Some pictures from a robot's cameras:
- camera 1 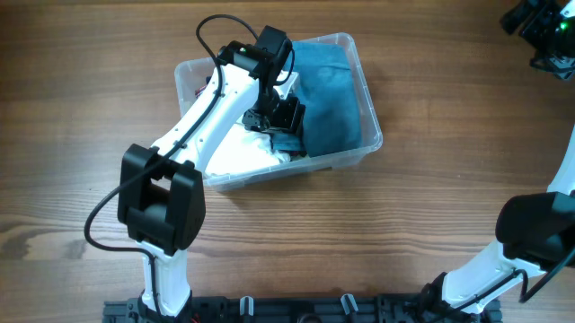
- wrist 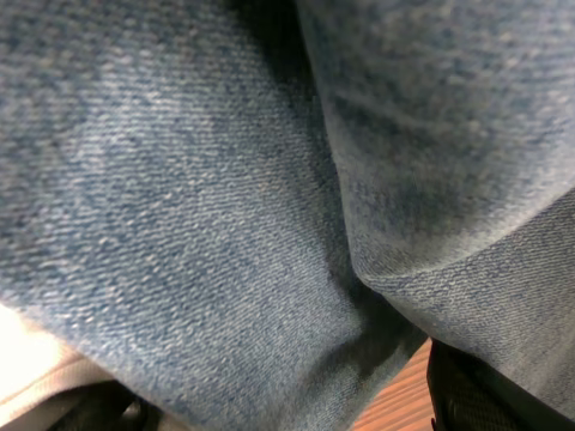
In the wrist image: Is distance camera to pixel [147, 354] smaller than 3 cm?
No.
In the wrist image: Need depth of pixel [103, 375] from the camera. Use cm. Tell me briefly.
By my estimate, pixel [103, 375] is 6.9 cm from the camera.
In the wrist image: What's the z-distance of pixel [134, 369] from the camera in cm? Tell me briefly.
Pixel [134, 369] is at a depth of 6.3 cm.
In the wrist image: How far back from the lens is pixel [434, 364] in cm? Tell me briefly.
The distance between the lens and pixel [434, 364] is 9.0 cm.
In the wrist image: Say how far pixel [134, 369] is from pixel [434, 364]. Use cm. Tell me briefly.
The 3D distance between pixel [134, 369] and pixel [434, 364] comes to 6.6 cm.
